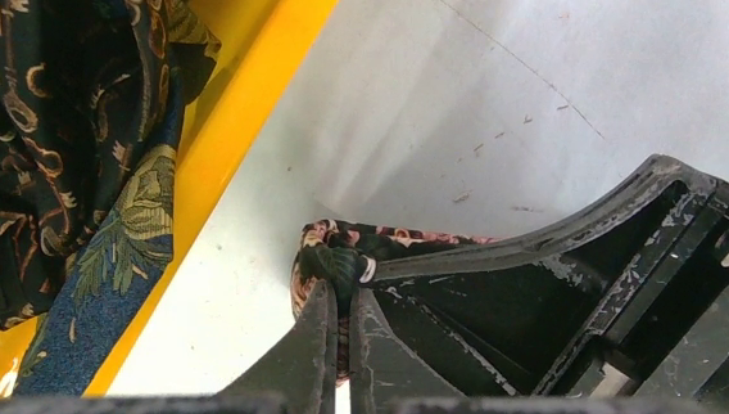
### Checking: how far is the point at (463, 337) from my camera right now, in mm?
170 millimeters

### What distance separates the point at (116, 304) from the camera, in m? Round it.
0.11 meters

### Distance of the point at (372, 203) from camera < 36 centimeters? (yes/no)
yes

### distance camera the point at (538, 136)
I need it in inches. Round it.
9 inches

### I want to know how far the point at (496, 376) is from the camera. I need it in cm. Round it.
16 centimeters

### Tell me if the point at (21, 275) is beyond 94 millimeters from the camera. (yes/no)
yes

